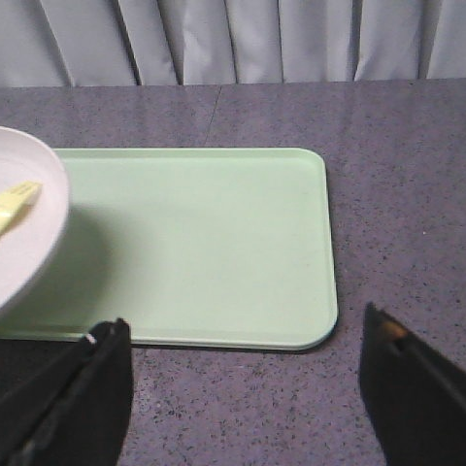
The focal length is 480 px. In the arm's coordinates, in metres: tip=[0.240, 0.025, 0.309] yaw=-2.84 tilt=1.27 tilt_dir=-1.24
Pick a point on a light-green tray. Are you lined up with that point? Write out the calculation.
Light-green tray: pixel (201, 247)
Where the gripper would land if lowered straight down: below the image
Offset right in the image ≈ -0.054 m
Offset up in the image ≈ 0.255 m
Image right, in the arm's axes = (cos(yaw), sin(yaw)) = (cos(-2.84), sin(-2.84)) = (-0.955, -0.297)
Image up, in the arm's axes = (-sin(yaw), cos(yaw)) = (0.297, -0.955)
Move = offset right × image right + offset up × image up = -0.054 × (-0.955, -0.297) + 0.255 × (0.297, -0.955) = (0.127, -0.227) m
Target = tip + move = (0.240, 0.025) + (0.127, -0.227) = (0.367, -0.202) m
Distance to move = √(0.127² + (-0.227)²) = 0.260 m
Lined up (within 0.02 m)? 0.260 ≥ 0.02, so no
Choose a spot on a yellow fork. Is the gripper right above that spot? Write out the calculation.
Yellow fork: pixel (5, 208)
Where the gripper would land if lowered straight down: below the image
Offset right in the image ≈ -0.197 m
Offset up in the image ≈ 0.233 m
Image right, in the arm's axes = (cos(yaw), sin(yaw)) = (cos(-2.84), sin(-2.84)) = (-0.955, -0.297)
Image up, in the arm's axes = (-sin(yaw), cos(yaw)) = (0.297, -0.955)
Move = offset right × image right + offset up × image up = -0.197 × (-0.955, -0.297) + 0.233 × (0.297, -0.955) = (0.257, -0.164) m
Target = tip + move = (0.240, 0.025) + (0.257, -0.164) = (0.497, -0.139) m
Distance to move = √(0.257² + (-0.164)²) = 0.305 m
Lined up (within 0.02 m)? 0.305 ≥ 0.02, so no
